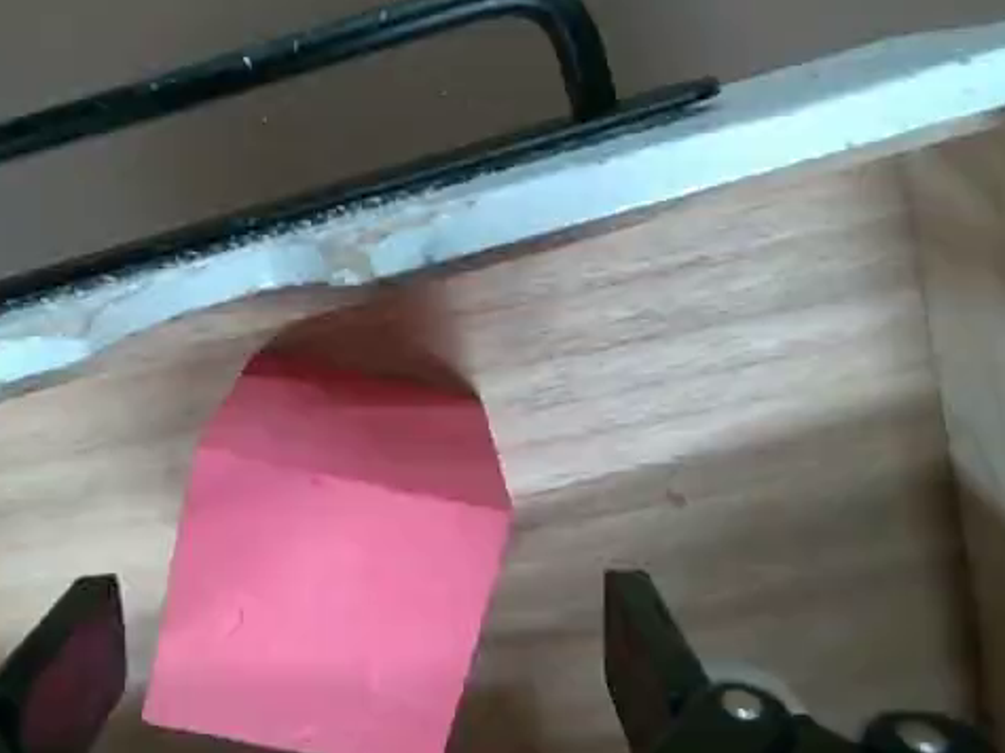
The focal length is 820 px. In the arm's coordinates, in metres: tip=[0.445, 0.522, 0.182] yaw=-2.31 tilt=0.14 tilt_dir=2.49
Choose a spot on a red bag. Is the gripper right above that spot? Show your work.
Red bag: at (333, 591)
Going straight down, the gripper lands at: (370, 576)
Offset right in the picture ≈ -0.006 m
Offset up in the picture ≈ 0.002 m
Picture right, in the arm's axes = (cos(yaw), sin(yaw)) = (cos(-2.31), sin(-2.31)) = (-0.674, -0.739)
Picture up, in the arm's axes = (-sin(yaw), cos(yaw)) = (0.739, -0.674)
Move = offset right * picture right + offset up * picture up = -0.006 * (-0.674, -0.739) + 0.002 * (0.739, -0.674) = (0.006, 0.003) m
Goal = tip + move = (0.445, 0.522) + (0.006, 0.003) = (0.451, 0.525) m
Distance to move = sqrt(0.006^2 + 0.003^2) = 0.007 m
Lined up (within 0.02 m)? 0.007 < 0.02, so yes
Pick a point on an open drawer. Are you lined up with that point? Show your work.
Open drawer: at (731, 328)
Going straight down, the gripper lands at: (370, 576)
Offset right in the picture ≈ 0.090 m
Offset up in the picture ≈ 0.029 m
Picture right, in the arm's axes = (cos(yaw), sin(yaw)) = (cos(-2.31), sin(-2.31)) = (-0.674, -0.739)
Picture up, in the arm's axes = (-sin(yaw), cos(yaw)) = (0.739, -0.674)
Move = offset right * picture right + offset up * picture up = 0.090 * (-0.674, -0.739) + 0.029 * (0.739, -0.674) = (-0.039, -0.086) m
Goal = tip + move = (0.445, 0.522) + (-0.039, -0.086) = (0.406, 0.436) m
Distance to move = sqrt((-0.039)^2 + (-0.086)^2) = 0.094 m
Lined up (within 0.02 m)? 0.094 >= 0.02, so no
